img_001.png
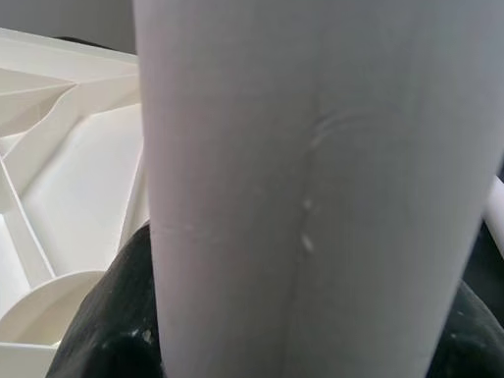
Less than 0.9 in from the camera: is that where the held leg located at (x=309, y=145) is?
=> no
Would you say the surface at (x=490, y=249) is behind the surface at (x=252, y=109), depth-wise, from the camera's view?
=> yes
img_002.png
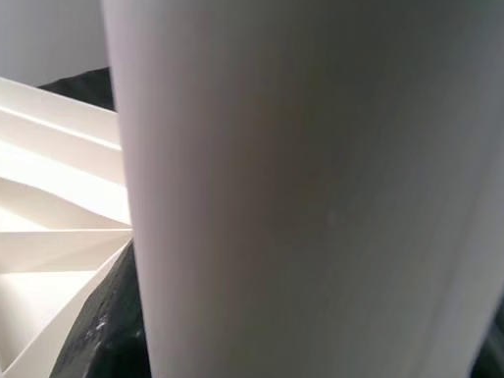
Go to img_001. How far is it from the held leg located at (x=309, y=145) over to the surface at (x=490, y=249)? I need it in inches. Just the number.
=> 14.1
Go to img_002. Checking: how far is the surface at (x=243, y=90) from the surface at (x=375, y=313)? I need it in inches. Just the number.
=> 1.4
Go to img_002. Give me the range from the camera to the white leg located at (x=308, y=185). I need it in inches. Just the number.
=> 1.9
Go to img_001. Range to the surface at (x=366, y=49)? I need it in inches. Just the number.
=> 1.7
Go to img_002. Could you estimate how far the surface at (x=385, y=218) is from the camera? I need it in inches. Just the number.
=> 2.0
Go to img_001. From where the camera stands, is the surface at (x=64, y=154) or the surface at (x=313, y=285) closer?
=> surface at (x=313, y=285)
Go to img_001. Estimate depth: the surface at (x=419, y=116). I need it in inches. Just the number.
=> 1.8
